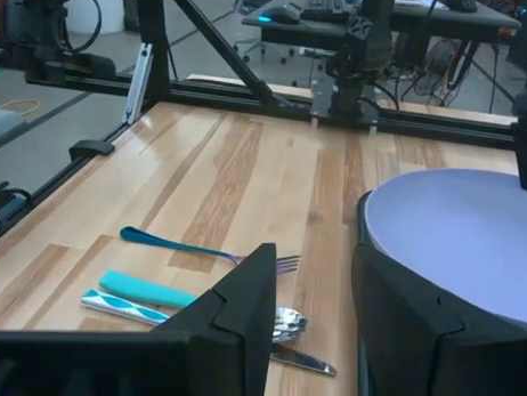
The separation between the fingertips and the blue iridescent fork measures 34 cm.
